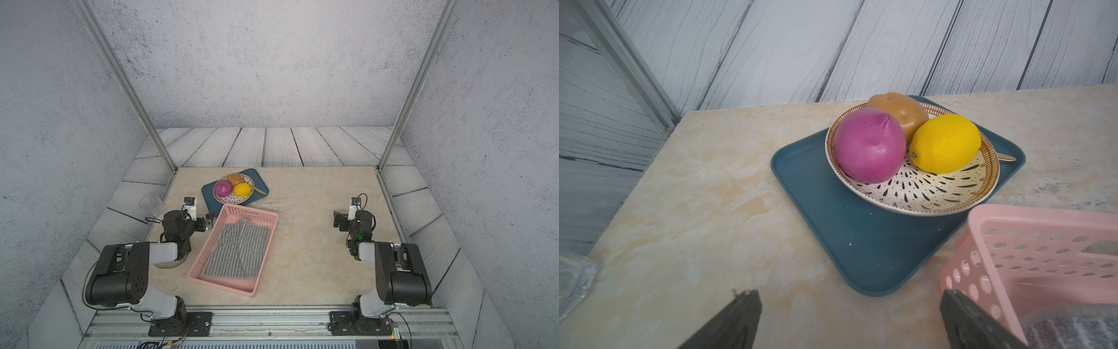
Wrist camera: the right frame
would 20 centimeters of forward travel leave the gripper short of the tray seen at (860, 241) No.
So is the tray seen at (860, 241) left of the fingers, or right of them? Right, that's it.
